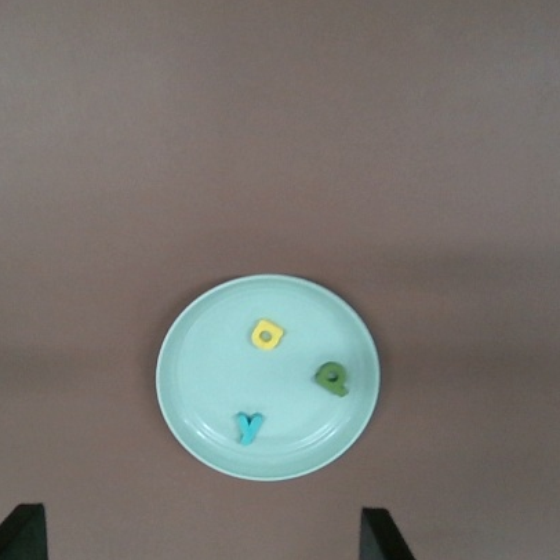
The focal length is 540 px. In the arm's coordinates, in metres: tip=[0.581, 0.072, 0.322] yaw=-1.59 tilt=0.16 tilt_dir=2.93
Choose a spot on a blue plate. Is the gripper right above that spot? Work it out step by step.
Blue plate: at (217, 378)
Where the gripper would land: (238, 295)
Gap right in the picture ≈ -0.020 m
Gap up in the picture ≈ -0.081 m
Picture right, in the arm's axes = (cos(yaw), sin(yaw)) = (cos(-1.59), sin(-1.59)) = (-0.019, -1.000)
Picture up, in the arm's axes = (-sin(yaw), cos(yaw)) = (1.000, -0.019)
Move = gap right · picture right + gap up · picture up = -0.020 · (-0.019, -1.000) + (-0.081) · (1.000, -0.019) = (-0.081, 0.022) m
Goal = tip + move = (0.581, 0.072) + (-0.081, 0.022) = (0.500, 0.094) m
Length of the move = √((-0.081)² + 0.022²) = 0.084 m
Lined up (within 0.02 m)? 0.084 ≥ 0.02, so no
